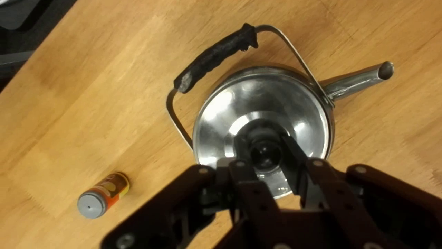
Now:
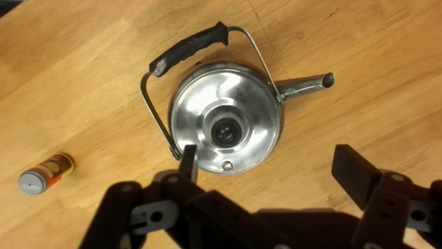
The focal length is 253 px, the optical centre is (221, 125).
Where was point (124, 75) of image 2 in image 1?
[165, 75]
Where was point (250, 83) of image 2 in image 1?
moved
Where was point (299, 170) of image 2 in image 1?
[384, 144]
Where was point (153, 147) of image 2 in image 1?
hidden
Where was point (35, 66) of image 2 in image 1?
[77, 86]
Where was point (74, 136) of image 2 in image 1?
[125, 151]
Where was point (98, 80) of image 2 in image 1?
[140, 86]
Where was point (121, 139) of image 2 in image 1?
[172, 146]
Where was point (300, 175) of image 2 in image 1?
[387, 150]
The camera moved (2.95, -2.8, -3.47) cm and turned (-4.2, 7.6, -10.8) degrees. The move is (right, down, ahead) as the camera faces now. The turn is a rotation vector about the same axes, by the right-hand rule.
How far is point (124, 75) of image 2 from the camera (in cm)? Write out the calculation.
In image 1: (165, 75)
Lens distortion: small
Corrected for the turn = (165, 75) rotated by (4.2, -7.6, 10.8) degrees = (140, 40)
Parallax in y = 40 - 75 = -35 px
Pixels from centre = 40 - 125 = -85 px
Depth = (focal length * move down - pixels from centre * move ahead) / parallax = (253 * (-2.8) - (-85) * (-3.47)) / (-35) = (-708.4 - 294.95) / (-35) = -1003.35 / (-35) = 28.7 cm
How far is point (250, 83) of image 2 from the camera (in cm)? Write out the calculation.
In image 1: it moved, so can't triangulate
Depth: about 20.2 cm
